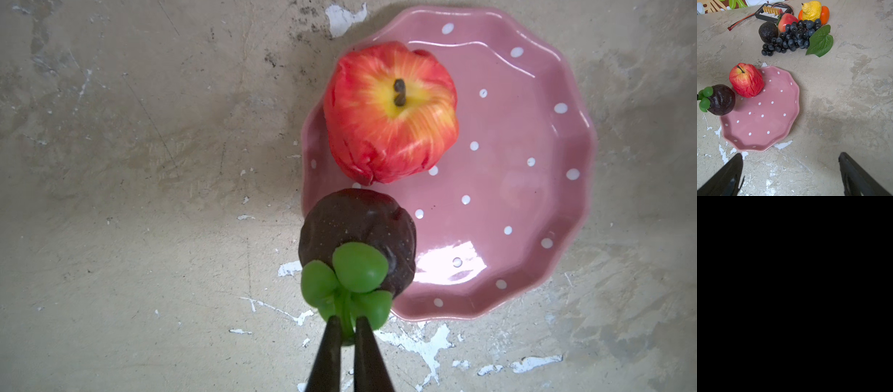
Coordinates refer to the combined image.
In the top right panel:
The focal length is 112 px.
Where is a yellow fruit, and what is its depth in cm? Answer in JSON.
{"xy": [811, 9], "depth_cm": 29.1}
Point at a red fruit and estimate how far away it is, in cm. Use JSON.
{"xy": [786, 21], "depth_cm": 32.6}
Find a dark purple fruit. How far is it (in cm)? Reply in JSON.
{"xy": [722, 99], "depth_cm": 21.9}
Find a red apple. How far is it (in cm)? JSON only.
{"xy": [746, 83], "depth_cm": 23.1}
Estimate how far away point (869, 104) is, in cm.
22.3
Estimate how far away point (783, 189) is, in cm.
19.8
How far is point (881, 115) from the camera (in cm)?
21.0
